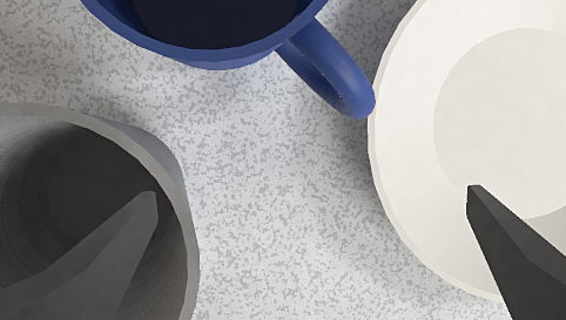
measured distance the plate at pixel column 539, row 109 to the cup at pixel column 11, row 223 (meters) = 0.222
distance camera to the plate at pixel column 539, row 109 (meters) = 0.266
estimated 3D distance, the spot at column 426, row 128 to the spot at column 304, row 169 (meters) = 0.057
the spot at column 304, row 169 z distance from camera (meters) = 0.265
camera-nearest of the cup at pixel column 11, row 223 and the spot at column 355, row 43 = cup at pixel column 11, row 223
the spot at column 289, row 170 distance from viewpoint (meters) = 0.265
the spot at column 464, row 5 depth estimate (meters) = 0.247
